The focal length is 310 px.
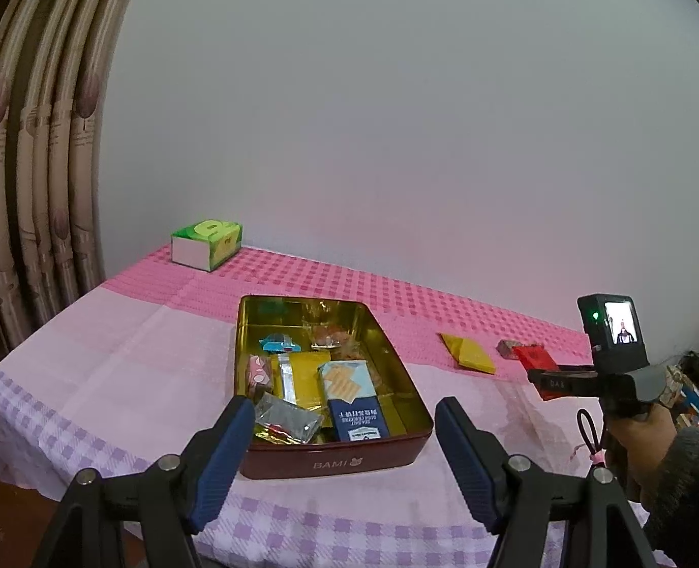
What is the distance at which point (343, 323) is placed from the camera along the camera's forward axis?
0.458m

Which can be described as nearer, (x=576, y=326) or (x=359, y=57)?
(x=359, y=57)

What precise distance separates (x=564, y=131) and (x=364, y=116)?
1.504ft

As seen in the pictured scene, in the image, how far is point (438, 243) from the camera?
0.665 m

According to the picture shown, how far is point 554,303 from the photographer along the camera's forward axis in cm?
68.6

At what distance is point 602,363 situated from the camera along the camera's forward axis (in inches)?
8.58

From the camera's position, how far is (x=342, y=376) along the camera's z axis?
0.319 meters

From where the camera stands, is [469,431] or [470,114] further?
[470,114]

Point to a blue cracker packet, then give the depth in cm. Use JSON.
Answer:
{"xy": [351, 400], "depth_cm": 29.5}

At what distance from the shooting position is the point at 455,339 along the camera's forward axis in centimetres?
49.0

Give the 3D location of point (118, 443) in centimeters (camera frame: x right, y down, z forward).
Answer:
(-21.5, 14.2, 20.2)

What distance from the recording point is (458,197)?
0.621 m

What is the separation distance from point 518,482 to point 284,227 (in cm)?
67.5

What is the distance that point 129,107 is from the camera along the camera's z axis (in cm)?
57.9

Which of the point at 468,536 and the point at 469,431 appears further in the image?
the point at 468,536

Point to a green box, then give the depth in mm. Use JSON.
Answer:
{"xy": [207, 237], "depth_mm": 537}

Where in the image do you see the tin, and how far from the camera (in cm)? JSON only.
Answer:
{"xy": [403, 370], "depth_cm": 33.0}

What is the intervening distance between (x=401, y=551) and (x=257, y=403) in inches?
7.52

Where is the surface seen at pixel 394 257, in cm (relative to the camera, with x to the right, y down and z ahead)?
(10.0, -5.9, 68.8)

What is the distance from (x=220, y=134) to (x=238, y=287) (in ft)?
1.218
